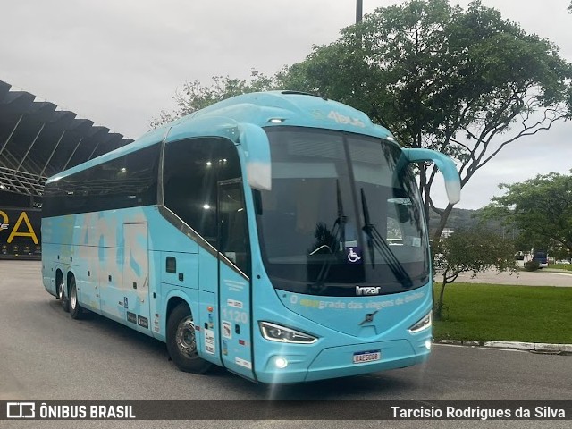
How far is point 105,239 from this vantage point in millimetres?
10406

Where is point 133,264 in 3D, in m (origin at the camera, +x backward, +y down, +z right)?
(-9.02, 0.83, -2.50)

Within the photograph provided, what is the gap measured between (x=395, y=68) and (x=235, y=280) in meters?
8.65

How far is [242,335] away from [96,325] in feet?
22.0

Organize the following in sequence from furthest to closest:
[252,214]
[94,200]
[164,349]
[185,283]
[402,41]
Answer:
[402,41] > [94,200] > [164,349] > [185,283] > [252,214]

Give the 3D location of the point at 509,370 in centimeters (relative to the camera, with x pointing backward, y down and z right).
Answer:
(-821, 233, 334)

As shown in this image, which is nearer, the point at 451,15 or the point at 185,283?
the point at 185,283

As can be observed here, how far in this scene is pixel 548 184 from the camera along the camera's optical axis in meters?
33.0

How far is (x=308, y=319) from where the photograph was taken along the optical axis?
18.8ft

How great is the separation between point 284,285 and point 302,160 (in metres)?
1.43

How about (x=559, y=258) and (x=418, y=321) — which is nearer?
(x=418, y=321)

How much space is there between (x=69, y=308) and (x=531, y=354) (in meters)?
9.92

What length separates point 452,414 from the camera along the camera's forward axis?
5828mm

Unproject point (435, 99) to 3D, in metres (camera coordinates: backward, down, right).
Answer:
(-13.52, -2.82, 3.68)

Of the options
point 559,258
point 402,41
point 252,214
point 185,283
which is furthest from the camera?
point 559,258

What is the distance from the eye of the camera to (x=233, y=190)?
630 centimetres

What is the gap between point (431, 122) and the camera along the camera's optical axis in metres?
13.9

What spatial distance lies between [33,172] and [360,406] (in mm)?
52940

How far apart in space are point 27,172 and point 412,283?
5149 centimetres

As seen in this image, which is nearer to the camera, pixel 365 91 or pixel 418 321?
pixel 418 321

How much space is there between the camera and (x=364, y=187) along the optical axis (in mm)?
6348

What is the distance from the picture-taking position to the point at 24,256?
127 ft

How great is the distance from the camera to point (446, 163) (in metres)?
7.05
